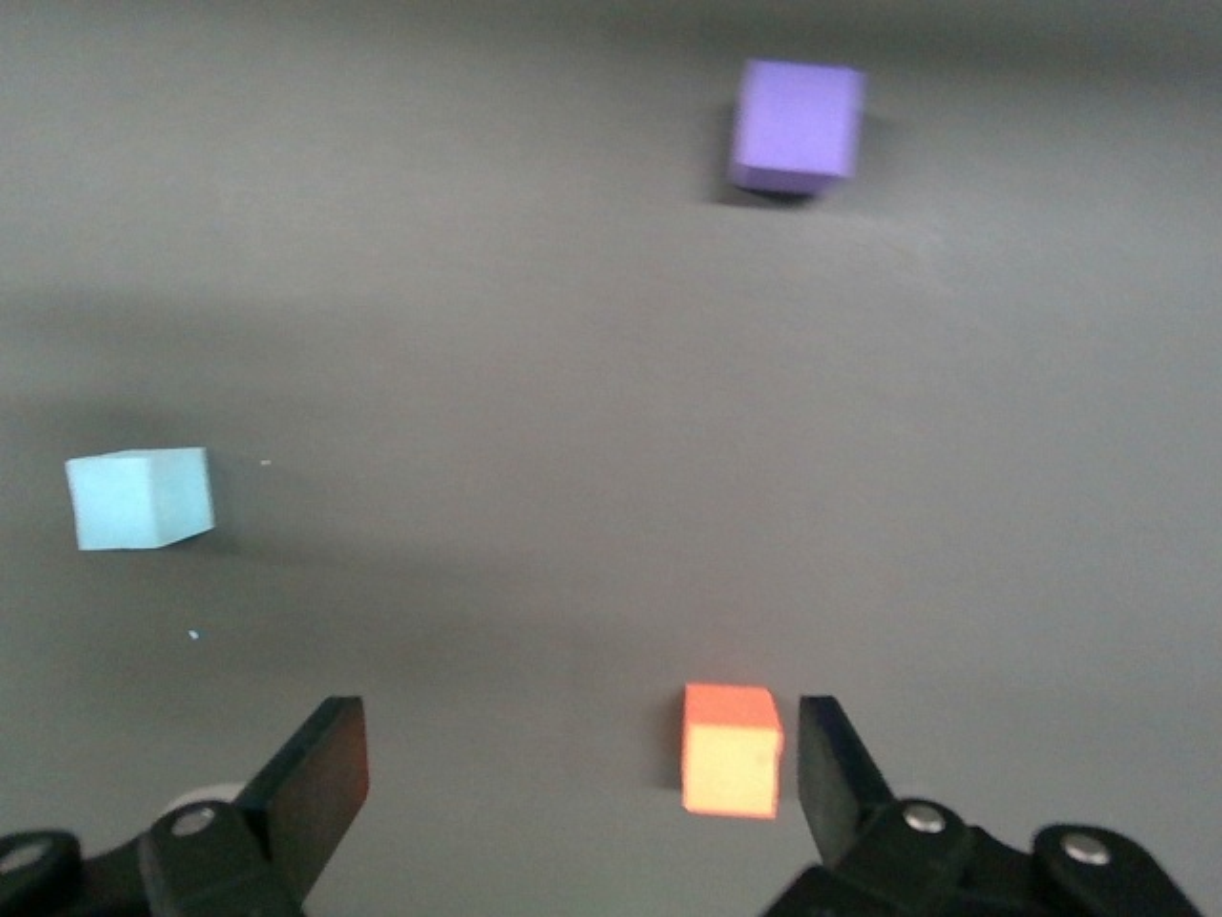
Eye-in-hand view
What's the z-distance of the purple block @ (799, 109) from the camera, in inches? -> Estimated at 17.0 inches.
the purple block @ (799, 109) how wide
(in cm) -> Looks like 7.2 centimetres.
